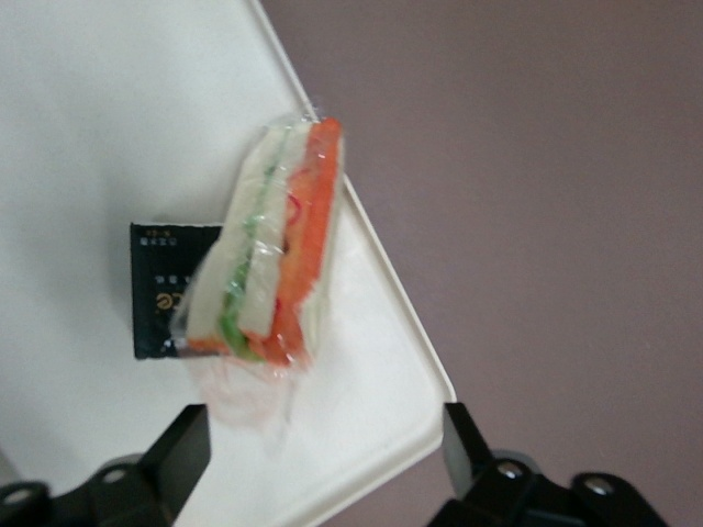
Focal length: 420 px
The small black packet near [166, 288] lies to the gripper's left.
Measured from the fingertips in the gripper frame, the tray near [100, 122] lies 0.134 m left, 0.121 m up and 0.096 m forward.
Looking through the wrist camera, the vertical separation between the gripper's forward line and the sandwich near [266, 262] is 0.051 m up.
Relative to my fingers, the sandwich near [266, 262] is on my left.
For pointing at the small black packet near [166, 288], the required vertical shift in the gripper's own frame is up.
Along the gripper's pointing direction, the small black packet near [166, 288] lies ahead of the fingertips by 0.075 m.
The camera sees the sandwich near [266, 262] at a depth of 0.171 m.
